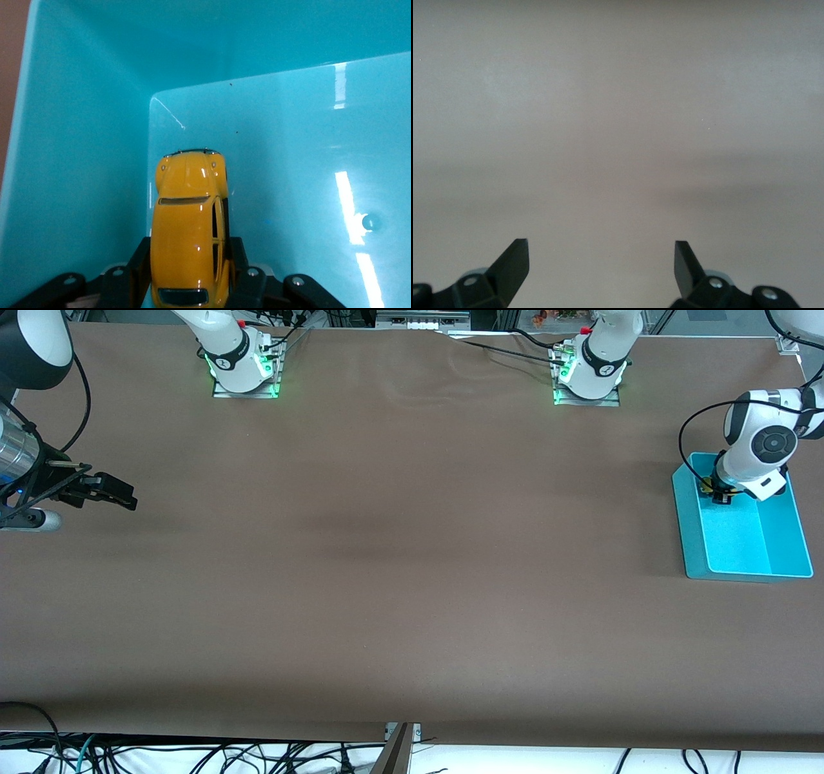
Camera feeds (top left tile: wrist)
Along the viewing direction, how far away is the spot at 338,255? In mm, please. Return JSON.
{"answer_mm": 151}
Along the viewing direction, how far away is the teal bin located at 77,128? In mm, please. Return JSON.
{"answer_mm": 142}
Along the viewing direction, how far away is the spot at 76,97? In mm, please. Return JSON.
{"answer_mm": 144}
